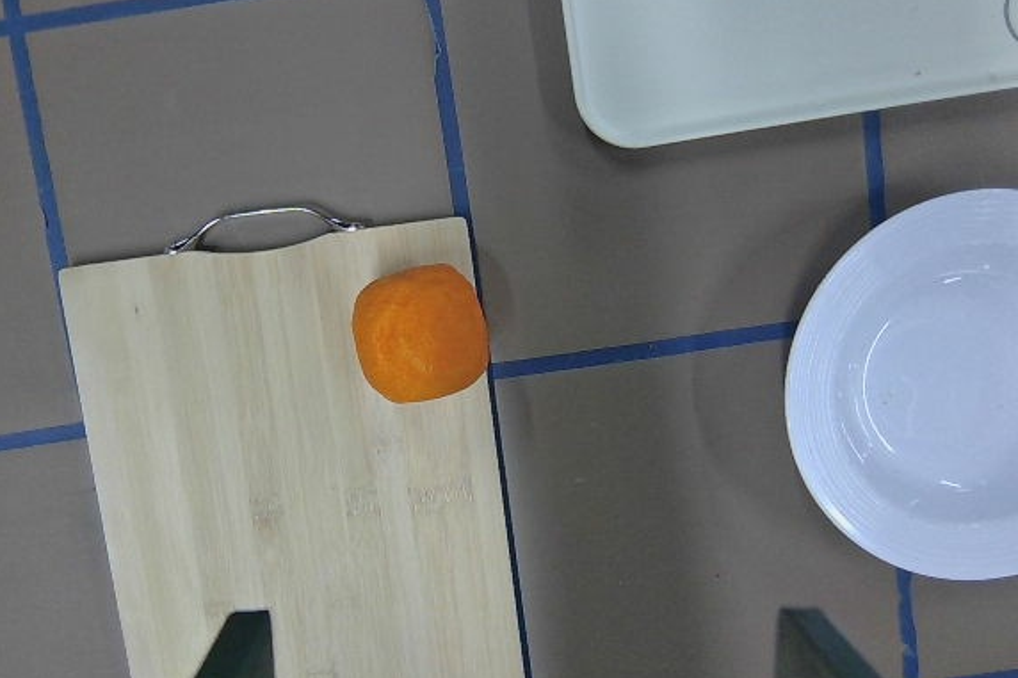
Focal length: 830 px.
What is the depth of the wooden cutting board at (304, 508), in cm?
50.1
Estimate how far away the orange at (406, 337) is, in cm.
42.5
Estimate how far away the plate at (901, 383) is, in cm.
47.4
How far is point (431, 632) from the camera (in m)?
0.503
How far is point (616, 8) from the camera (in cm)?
46.5
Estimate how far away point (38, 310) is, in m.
0.492
